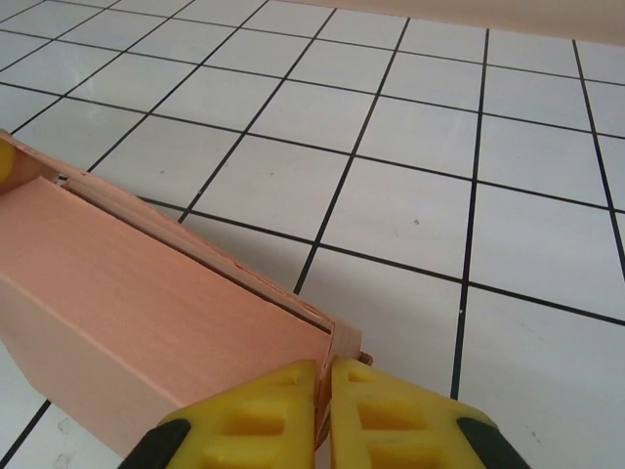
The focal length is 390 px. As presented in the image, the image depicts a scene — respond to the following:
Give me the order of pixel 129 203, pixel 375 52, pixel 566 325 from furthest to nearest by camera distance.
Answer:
pixel 375 52 → pixel 566 325 → pixel 129 203

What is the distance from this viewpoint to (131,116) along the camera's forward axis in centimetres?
36.1

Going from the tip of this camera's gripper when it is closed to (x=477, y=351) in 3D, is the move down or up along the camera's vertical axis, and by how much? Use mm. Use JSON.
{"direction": "down", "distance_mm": 29}

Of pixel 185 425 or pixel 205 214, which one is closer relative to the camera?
pixel 185 425

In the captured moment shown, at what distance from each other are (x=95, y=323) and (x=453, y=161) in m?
0.29

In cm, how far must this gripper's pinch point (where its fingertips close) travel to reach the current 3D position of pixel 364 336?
13.4

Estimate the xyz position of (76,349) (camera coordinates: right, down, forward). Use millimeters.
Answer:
(-74, 35, 120)

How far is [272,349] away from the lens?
0.359 feet

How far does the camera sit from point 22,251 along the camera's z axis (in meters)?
0.13

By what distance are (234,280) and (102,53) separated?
17.51 inches

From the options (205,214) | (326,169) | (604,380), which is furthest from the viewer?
(326,169)

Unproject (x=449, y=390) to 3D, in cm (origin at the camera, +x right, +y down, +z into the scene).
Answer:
(7.3, 8.0, 20.2)

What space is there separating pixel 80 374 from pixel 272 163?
0.722ft

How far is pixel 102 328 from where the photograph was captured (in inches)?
4.43

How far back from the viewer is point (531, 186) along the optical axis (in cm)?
30.1

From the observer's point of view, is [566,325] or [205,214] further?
[205,214]

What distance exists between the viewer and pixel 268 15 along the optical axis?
50.8 cm

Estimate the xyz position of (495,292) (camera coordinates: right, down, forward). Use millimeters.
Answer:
(115, 34, 240)

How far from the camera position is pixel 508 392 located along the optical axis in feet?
0.66

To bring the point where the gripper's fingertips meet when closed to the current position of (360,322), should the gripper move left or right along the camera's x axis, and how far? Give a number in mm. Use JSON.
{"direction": "right", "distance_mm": 27}

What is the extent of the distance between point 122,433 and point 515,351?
0.20 metres

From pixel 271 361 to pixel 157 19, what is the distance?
0.54 meters

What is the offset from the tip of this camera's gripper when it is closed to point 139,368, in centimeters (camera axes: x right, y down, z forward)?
(-5.0, 0.1, 1.2)

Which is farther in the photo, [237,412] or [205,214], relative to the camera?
[205,214]

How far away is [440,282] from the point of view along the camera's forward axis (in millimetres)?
245

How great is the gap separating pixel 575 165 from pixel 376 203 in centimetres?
17.7

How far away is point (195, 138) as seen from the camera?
0.34 meters
